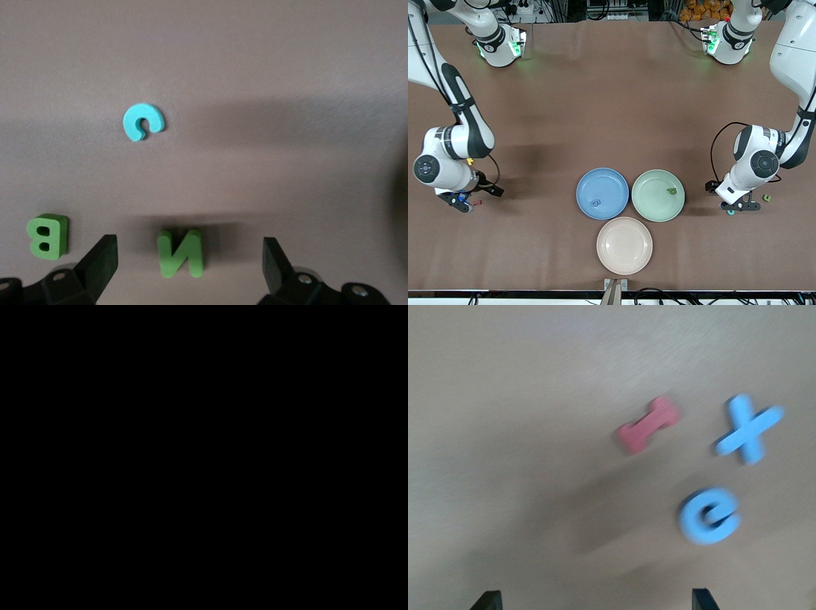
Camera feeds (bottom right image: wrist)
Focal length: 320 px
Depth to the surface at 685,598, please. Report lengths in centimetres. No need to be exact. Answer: ~20 centimetres
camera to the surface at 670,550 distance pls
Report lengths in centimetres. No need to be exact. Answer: ~19 centimetres
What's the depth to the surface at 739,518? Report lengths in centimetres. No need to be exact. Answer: ~19 centimetres
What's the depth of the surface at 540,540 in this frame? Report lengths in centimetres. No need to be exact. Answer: ~19 centimetres
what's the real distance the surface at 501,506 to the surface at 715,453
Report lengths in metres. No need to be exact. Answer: ~0.13 metres
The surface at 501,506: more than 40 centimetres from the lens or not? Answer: no
